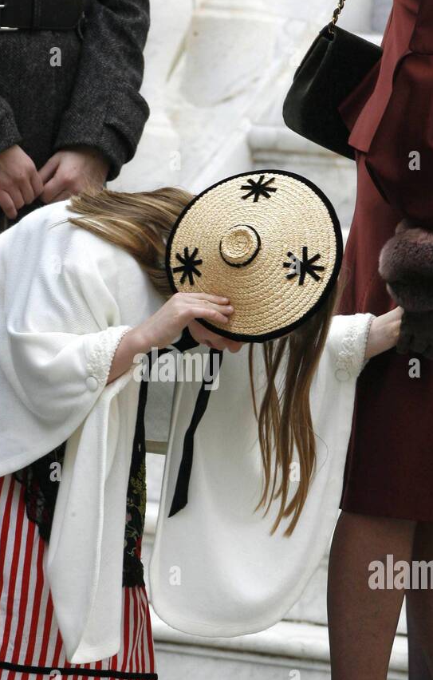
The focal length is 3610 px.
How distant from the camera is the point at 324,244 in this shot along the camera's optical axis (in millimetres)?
5435

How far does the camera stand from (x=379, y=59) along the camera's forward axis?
597 cm

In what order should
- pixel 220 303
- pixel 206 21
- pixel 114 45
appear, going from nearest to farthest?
pixel 220 303
pixel 114 45
pixel 206 21

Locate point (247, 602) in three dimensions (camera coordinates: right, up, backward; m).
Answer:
(0.05, -0.42, -5.72)

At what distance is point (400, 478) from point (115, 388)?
467 mm

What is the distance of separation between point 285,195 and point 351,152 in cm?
57

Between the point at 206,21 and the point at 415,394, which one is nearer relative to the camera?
the point at 415,394

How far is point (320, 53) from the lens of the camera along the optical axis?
19.6 feet

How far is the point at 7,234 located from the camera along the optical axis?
233 inches

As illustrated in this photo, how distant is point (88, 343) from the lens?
18.0 feet

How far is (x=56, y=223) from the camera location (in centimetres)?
581

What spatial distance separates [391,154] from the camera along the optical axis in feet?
17.7

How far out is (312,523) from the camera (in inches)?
223

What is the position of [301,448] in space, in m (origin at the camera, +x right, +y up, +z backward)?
(0.13, -0.17, -5.61)

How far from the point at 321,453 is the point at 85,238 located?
1.68 ft

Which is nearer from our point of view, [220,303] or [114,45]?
[220,303]

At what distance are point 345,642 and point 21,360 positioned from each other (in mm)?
667

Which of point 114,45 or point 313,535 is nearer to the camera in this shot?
point 313,535

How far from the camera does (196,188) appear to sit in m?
9.92

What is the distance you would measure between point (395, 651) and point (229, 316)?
288 centimetres

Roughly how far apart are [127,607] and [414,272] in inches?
32.3

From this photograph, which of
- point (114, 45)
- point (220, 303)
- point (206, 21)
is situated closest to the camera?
point (220, 303)

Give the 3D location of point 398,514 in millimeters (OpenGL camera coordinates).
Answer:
(281, -269, -5570)
